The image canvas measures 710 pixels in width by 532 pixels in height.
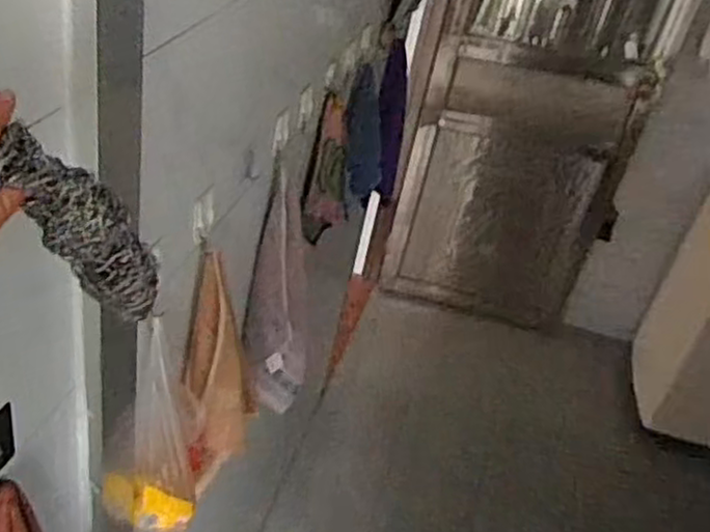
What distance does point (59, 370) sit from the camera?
71.0cm

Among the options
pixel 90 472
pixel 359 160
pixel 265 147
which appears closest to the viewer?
pixel 90 472

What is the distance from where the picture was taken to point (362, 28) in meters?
1.647

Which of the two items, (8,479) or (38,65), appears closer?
(38,65)

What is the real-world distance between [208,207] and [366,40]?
0.849m

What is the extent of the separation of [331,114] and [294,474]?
1.375 meters

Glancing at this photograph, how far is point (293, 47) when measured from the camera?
115.8 centimetres

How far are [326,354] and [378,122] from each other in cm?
118.7

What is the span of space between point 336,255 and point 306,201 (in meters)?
1.104

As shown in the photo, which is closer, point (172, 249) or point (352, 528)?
point (172, 249)

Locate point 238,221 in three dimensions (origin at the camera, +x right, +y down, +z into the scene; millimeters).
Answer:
(-186, -72, 1233)

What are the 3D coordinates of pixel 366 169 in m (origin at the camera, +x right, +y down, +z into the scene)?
(0.025, -0.228, 1.874)

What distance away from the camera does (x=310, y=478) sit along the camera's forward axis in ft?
8.285

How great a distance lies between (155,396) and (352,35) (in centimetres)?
93.9

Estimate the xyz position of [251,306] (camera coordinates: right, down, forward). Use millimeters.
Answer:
(-179, 70, 1337)

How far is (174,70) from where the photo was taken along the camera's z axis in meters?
0.761

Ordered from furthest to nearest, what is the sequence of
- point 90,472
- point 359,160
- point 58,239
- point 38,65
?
point 359,160 > point 90,472 > point 38,65 > point 58,239

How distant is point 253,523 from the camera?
234.8 cm

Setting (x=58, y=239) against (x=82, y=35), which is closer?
(x=58, y=239)

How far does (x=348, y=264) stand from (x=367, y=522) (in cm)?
86.3

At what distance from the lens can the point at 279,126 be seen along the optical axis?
120.2cm

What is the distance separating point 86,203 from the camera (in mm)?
424

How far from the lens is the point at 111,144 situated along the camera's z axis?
1.990ft
